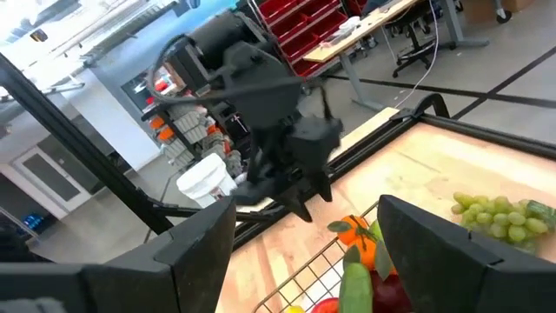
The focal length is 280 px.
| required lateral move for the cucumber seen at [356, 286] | right |
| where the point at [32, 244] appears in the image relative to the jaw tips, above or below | below |
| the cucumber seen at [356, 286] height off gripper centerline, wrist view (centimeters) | down by 18 |
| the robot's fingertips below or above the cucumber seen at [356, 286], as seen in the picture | above |
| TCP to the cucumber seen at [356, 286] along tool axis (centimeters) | 14 |
